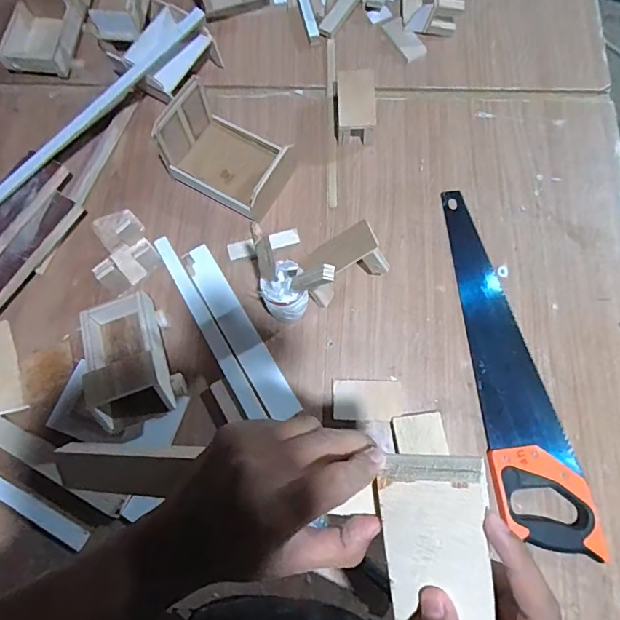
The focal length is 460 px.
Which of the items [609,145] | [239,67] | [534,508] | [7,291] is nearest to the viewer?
[534,508]

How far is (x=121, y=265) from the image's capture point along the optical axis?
70.3cm

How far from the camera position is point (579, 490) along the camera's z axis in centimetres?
57.4

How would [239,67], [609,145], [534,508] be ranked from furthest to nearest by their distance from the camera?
[239,67], [609,145], [534,508]

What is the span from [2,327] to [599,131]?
3.191 ft

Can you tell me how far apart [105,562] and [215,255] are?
49.2 centimetres

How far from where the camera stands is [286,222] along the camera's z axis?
71.8 cm

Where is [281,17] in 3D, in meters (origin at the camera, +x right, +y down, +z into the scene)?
(-0.051, -0.523, 0.817)

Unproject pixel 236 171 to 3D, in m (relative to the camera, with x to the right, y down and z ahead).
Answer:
(-0.117, -0.219, 0.722)

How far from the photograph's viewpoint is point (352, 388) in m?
0.641

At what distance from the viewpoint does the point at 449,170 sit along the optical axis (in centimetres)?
73.6

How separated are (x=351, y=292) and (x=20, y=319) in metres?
0.497

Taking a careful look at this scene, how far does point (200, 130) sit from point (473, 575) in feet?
2.294

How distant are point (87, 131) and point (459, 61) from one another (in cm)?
64.0

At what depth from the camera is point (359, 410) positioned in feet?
2.062

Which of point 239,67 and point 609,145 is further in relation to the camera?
point 239,67

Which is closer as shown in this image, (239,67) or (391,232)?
(391,232)

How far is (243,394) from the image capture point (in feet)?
2.064

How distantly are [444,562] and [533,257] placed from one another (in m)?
0.556

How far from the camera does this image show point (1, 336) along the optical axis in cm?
66.8

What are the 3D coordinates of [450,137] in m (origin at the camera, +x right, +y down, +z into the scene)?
(0.232, -0.285, 0.753)

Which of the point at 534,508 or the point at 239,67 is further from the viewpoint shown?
the point at 239,67

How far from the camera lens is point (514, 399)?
626 millimetres
